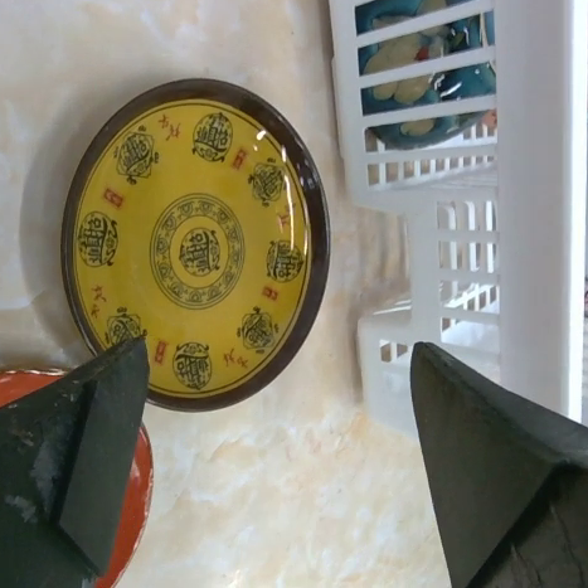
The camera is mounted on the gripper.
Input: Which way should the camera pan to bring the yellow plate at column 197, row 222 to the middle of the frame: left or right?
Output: Left
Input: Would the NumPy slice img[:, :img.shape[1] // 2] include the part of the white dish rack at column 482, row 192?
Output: No
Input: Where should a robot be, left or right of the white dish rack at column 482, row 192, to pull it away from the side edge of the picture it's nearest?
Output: Left
